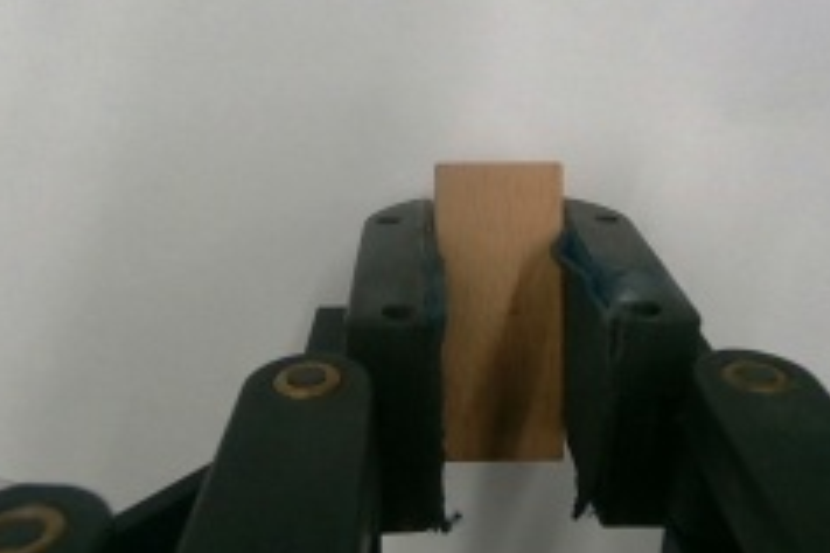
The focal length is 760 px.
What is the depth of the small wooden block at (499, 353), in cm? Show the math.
Real size: about 3.8 cm
Opposite edges: (499, 166), (499, 460)
Size in the image = 460 - 166 = 294 px
Depth = focal length * real size / size in the image = 760 * 3.8 / 294 = 9.8 cm
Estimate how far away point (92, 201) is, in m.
0.11
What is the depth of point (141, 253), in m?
0.11
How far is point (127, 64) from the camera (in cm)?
11.3
